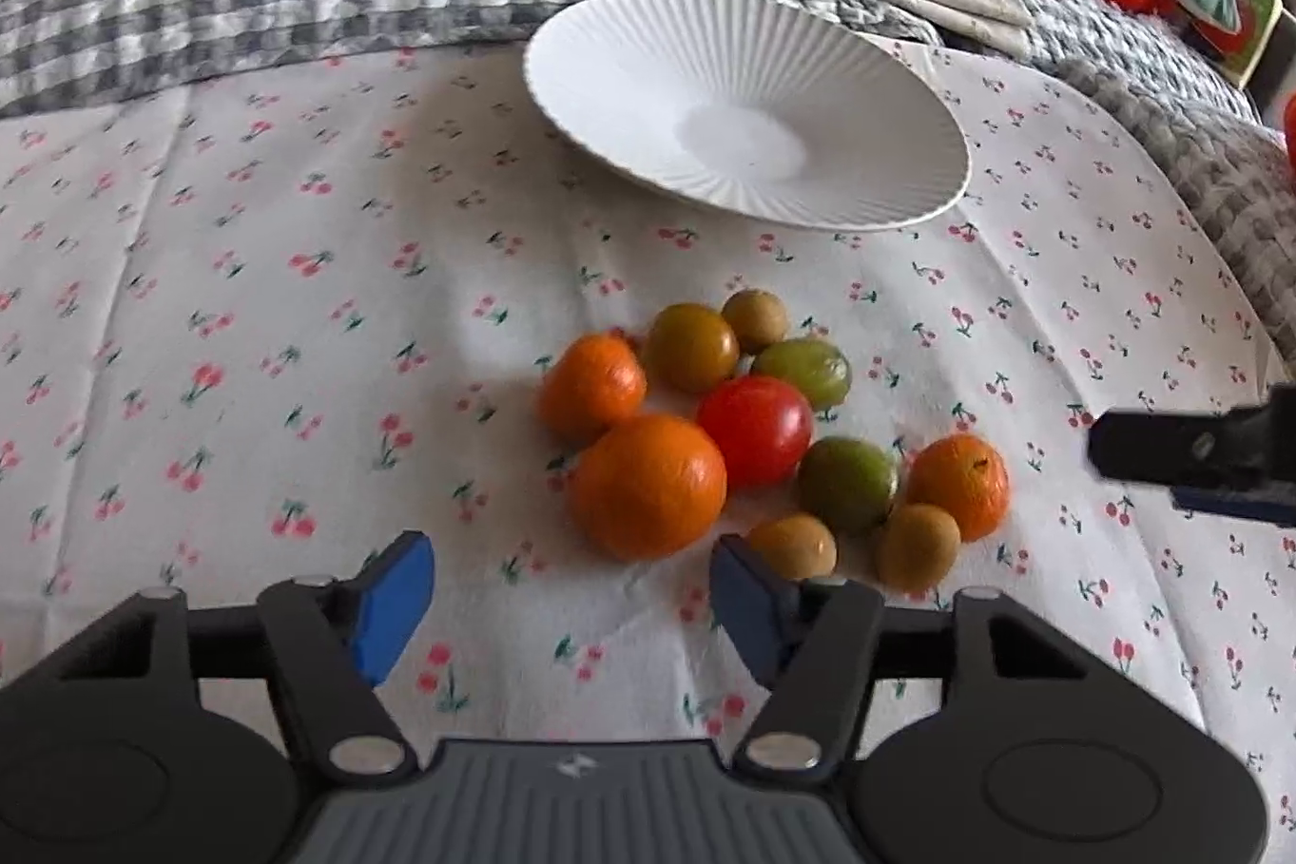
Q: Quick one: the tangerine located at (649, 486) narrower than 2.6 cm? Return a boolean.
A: false
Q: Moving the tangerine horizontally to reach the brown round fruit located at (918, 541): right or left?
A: right
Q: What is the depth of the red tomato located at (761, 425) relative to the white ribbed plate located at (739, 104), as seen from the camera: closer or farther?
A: closer
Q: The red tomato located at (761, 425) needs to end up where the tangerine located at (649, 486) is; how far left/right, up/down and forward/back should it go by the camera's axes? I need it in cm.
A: left by 3.7, down by 1.5, back by 2.4
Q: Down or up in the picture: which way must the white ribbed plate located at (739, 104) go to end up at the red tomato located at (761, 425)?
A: down
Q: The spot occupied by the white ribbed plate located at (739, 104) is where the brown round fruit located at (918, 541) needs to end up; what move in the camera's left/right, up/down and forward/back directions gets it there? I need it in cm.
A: left by 1.6, up by 19.8, forward by 16.1
